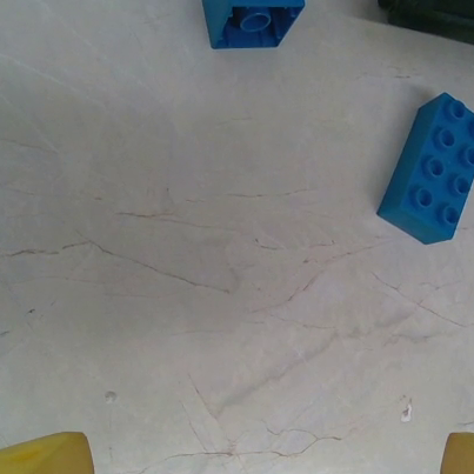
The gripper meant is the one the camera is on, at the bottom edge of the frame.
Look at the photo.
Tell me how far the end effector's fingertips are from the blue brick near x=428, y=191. approx. 155 millimetres
